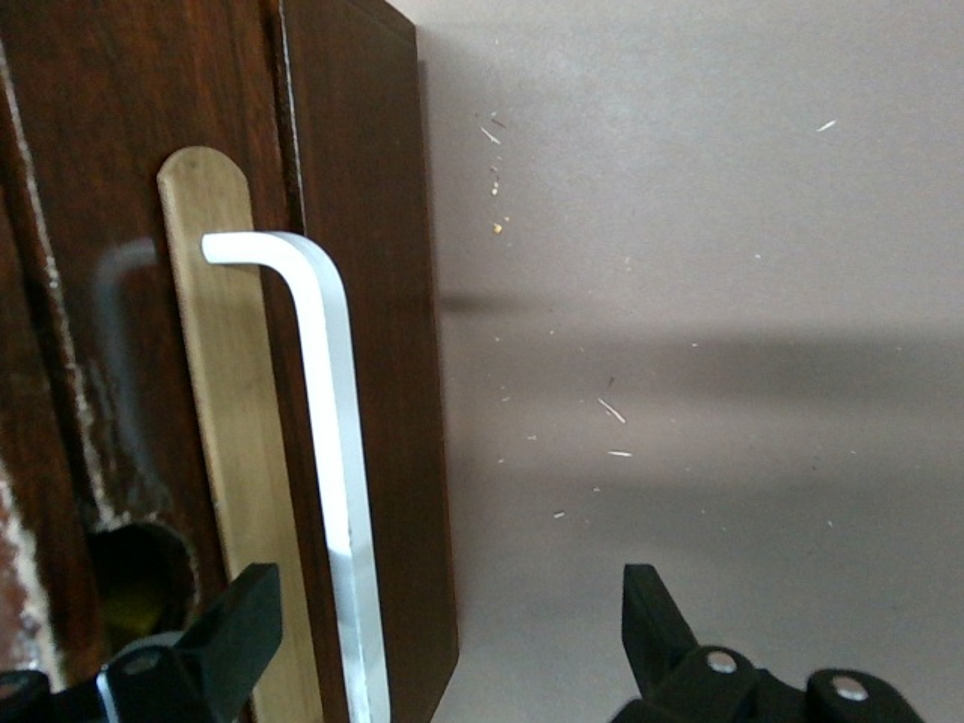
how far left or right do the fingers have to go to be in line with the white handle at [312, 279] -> 3.0 centimetres to the left
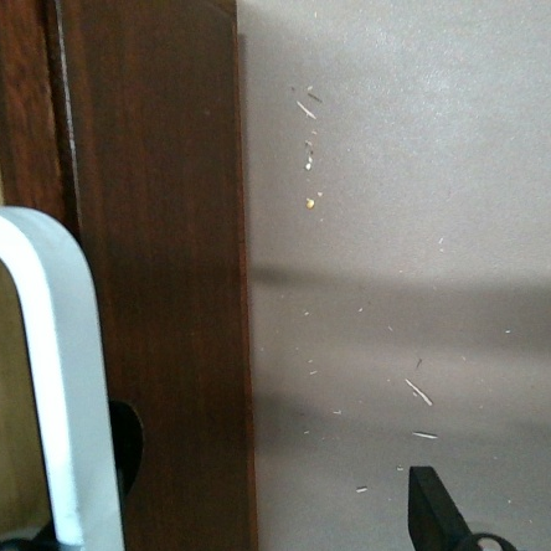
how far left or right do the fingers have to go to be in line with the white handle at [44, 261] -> 3.8 centimetres to the left
